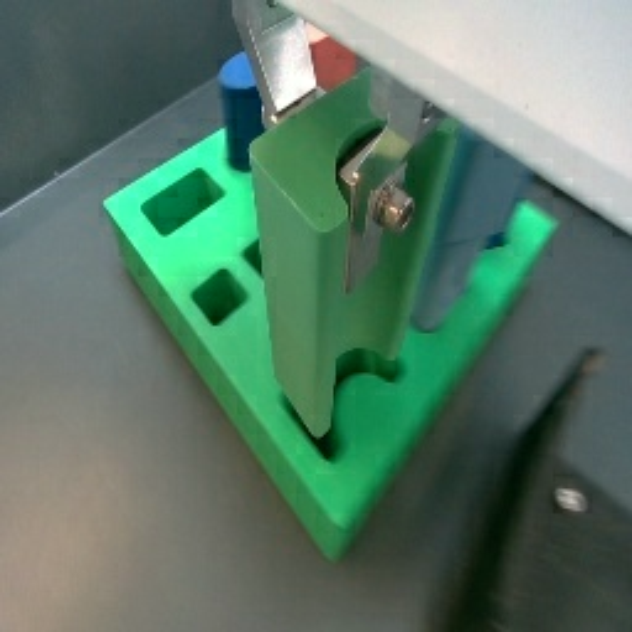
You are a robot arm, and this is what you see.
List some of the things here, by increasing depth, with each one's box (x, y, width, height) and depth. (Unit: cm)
1. blue cylinder: [220, 52, 44, 118]; 26.1 cm
2. red block: [306, 25, 52, 66]; 30.9 cm

